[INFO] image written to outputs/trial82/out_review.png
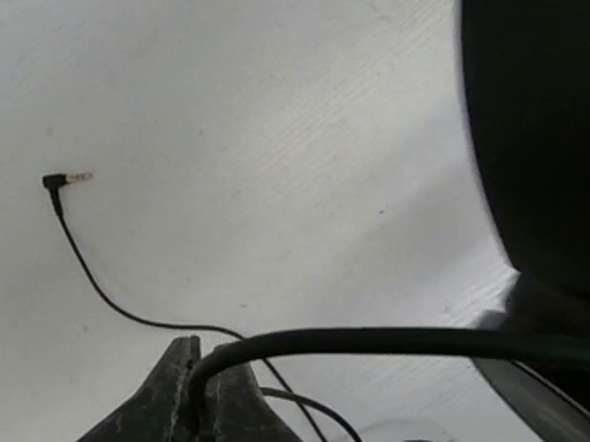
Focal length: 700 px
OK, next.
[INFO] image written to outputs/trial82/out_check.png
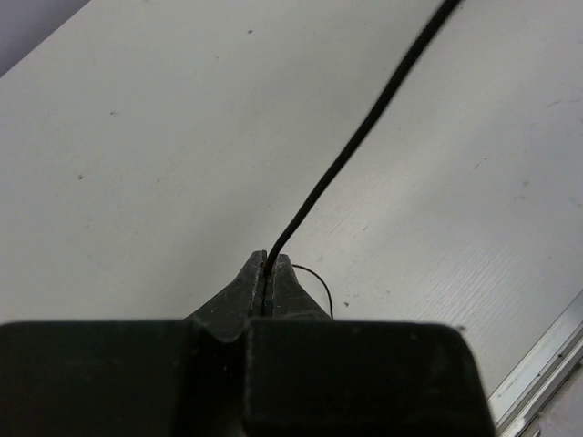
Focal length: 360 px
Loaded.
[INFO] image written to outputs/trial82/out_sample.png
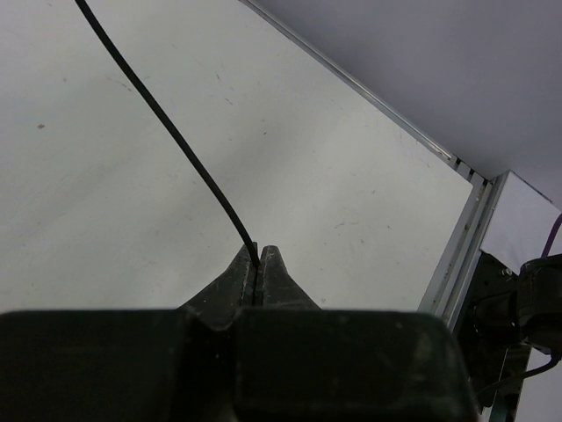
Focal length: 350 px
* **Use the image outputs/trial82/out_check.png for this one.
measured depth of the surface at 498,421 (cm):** 33.4
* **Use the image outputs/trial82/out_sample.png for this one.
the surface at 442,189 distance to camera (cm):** 53.5
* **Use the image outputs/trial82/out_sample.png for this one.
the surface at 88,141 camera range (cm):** 39.5
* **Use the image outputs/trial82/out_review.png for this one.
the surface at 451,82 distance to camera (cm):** 38.4
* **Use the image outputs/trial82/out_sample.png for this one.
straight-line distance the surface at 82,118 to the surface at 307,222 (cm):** 29.8
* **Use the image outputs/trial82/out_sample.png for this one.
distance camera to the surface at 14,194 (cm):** 34.8
